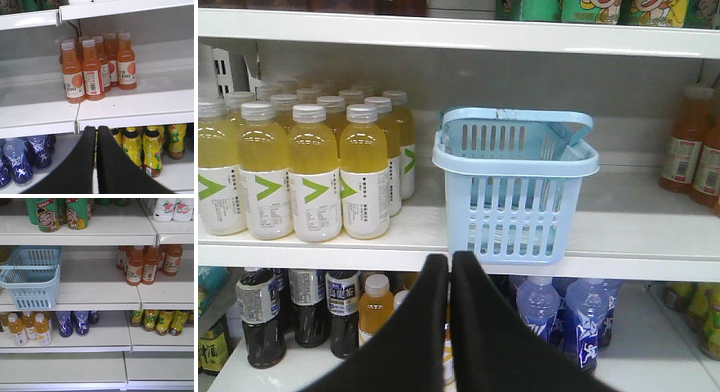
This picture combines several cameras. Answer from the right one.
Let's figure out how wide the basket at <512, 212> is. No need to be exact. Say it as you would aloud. Sixteen centimetres.
